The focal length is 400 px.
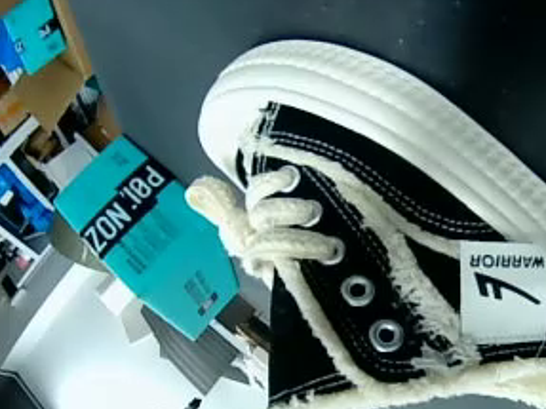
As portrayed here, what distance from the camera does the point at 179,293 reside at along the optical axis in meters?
0.559

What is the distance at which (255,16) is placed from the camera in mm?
192

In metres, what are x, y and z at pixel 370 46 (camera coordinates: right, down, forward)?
(0.037, -0.068, 0.155)

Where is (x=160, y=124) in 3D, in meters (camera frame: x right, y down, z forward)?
(-0.123, -0.090, 0.420)

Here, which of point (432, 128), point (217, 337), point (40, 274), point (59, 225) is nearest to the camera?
point (432, 128)

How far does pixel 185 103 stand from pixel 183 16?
10.6 cm

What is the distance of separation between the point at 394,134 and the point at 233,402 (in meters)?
3.358

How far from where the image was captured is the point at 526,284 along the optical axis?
0.111 metres

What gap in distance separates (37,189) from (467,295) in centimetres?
339.5

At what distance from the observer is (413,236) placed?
0.437 feet

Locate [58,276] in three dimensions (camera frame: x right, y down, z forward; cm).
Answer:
(-225.7, 59.9, 367.4)

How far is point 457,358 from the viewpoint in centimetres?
10.8

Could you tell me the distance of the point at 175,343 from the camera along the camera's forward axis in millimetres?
3201

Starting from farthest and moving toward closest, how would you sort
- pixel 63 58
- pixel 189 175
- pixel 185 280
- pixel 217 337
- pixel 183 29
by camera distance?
pixel 217 337 > pixel 63 58 > pixel 185 280 > pixel 189 175 > pixel 183 29

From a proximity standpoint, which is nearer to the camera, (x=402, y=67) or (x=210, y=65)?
(x=402, y=67)

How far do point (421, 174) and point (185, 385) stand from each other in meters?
3.582

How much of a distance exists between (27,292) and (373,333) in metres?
4.465

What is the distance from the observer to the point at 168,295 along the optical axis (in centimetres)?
52.6

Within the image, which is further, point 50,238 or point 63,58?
point 50,238

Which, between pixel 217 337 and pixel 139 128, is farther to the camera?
pixel 217 337

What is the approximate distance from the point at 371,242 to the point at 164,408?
364.9cm

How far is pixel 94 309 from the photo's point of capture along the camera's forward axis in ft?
11.827

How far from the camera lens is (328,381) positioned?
11.7 centimetres
